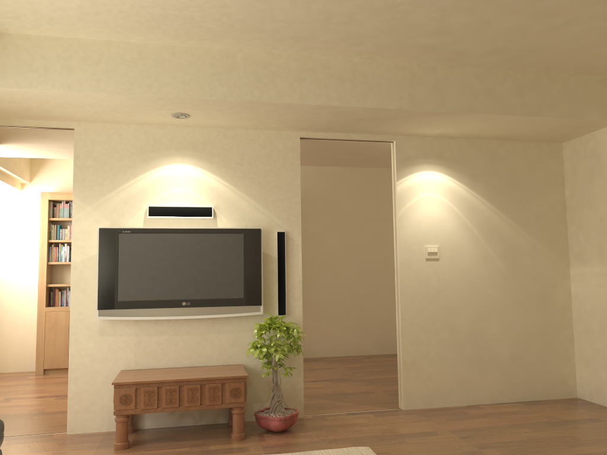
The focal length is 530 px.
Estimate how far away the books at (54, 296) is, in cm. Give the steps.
Edges: (55, 288), (55, 306)
True size ≈ 24.7 cm
Apparent size = 306 - 288 = 18 px
Depth = focal length · true size / apparent size = 530 · 24.7 / 18 = 727.3 cm
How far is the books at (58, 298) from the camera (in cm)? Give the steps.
Edges: (58, 288), (57, 306)
True size ≈ 25.0 cm
Apparent size = √((58 - 57)² + (306 - 288)²) = 18 px
Depth = focal length · true size / apparent size = 530 · 25.0 / 18 = 736.1 cm
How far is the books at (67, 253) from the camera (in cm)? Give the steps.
Edges: (67, 244), (66, 262)
True size ≈ 25.3 cm
Apparent size = √((67 - 66)² + (262 - 244)²) = 18 px
Depth = focal length · true size / apparent size = 530 · 25.3 / 18 = 744.9 cm
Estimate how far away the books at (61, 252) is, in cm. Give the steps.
Edges: (61, 244), (60, 261)
True size ≈ 24.4 cm
Apparent size = √((61 - 60)² + (261 - 244)²) = 17 px
Depth = focal length · true size / apparent size = 530 · 24.4 / 17 = 760.7 cm
